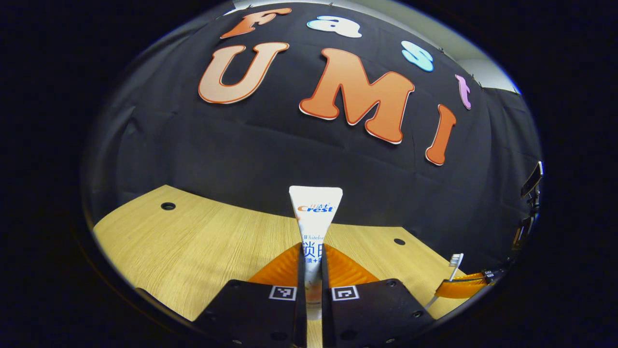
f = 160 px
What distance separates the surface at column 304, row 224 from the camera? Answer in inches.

Estimated at 5.1 inches.

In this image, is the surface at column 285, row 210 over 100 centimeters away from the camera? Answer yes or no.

no

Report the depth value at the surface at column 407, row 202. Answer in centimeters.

Depth: 58.0 centimeters.

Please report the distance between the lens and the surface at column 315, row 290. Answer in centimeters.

It's roughly 8.8 centimeters from the lens.

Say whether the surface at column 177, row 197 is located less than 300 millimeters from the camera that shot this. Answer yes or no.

no

